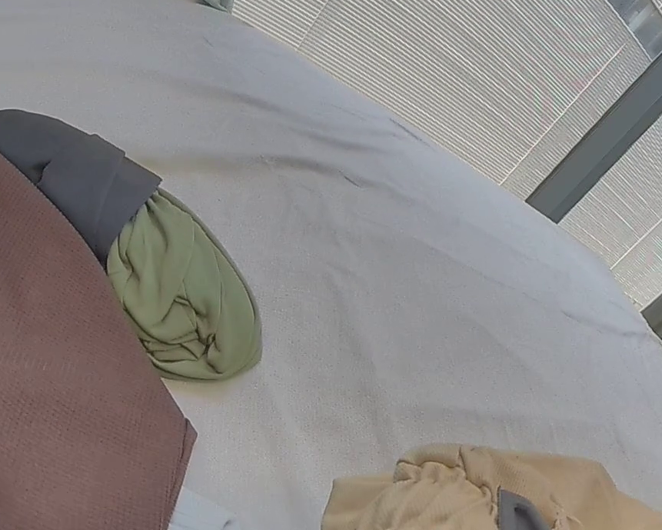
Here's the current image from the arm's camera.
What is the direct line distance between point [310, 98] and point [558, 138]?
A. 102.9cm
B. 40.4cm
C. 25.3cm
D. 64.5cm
A
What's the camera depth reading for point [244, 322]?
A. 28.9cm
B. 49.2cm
A
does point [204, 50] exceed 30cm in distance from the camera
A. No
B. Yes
B
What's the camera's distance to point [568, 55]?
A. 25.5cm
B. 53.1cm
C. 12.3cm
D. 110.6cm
D
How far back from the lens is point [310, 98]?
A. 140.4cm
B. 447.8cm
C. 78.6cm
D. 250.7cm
C
